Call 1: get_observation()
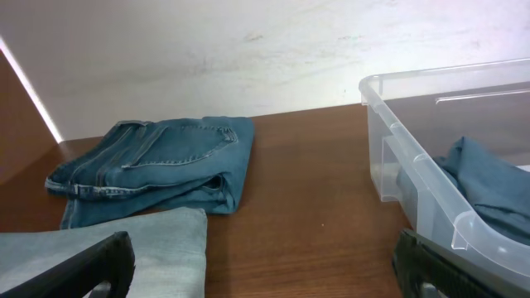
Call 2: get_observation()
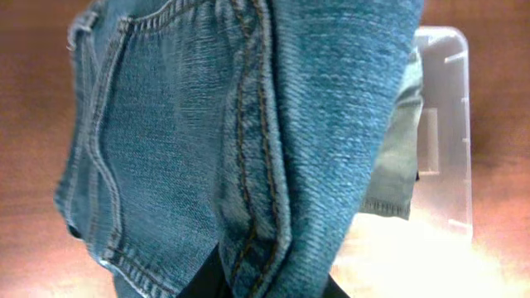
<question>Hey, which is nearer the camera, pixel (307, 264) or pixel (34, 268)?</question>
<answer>pixel (307, 264)</answer>
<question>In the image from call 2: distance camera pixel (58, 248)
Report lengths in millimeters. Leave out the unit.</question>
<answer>387</answer>
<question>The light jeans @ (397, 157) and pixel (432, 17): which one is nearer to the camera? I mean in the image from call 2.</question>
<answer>light jeans @ (397, 157)</answer>
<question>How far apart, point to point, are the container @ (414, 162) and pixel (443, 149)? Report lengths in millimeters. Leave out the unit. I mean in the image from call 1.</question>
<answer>233</answer>
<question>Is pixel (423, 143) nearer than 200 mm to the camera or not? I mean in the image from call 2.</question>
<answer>no</answer>
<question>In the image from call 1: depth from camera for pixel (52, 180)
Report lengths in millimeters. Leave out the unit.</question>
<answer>385</answer>
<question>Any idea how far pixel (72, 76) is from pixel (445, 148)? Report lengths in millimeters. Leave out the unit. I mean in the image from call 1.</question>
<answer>725</answer>
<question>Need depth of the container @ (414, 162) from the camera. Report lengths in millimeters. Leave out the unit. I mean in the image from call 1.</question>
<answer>191</answer>
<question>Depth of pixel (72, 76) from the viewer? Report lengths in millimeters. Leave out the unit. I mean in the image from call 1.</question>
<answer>583</answer>
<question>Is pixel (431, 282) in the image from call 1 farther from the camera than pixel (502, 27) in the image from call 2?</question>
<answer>no</answer>
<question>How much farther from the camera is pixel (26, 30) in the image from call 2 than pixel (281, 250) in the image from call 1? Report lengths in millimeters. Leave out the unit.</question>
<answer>89</answer>
